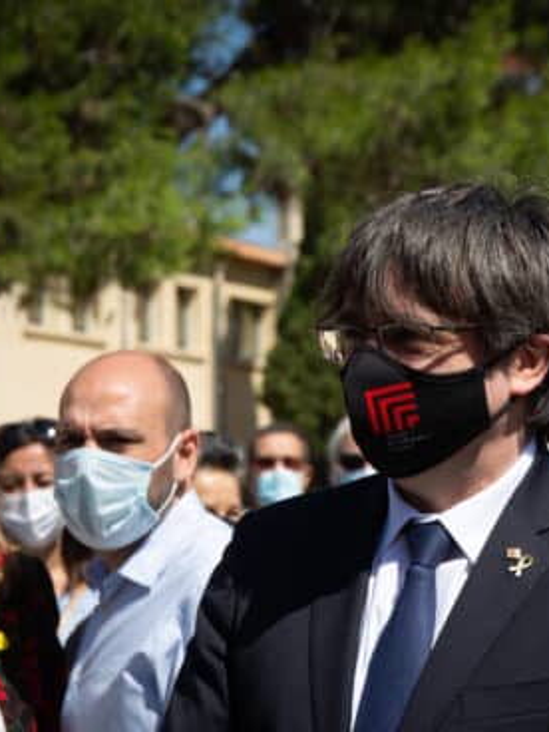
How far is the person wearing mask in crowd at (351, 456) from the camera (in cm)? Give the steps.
Edge pixels: (340, 419), (370, 475)
True size: about 33.2 cm
Size in the image = sqrt((370 - 340)^2 + (475 - 419)^2) = 64 px
Focal length: about 1650 px
Distance = focal length * true size / size in the image = 1650 * 33.2 / 64 = 855.9 cm
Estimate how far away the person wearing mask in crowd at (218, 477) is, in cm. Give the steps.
Edge pixels: (214, 432), (220, 518)
True size: about 36.3 cm
Size in the image = sqrt((220 - 214)^2 + (518 - 432)^2) = 86 px
Distance = focal length * true size / size in the image = 1650 * 36.3 / 86 = 696.5 cm
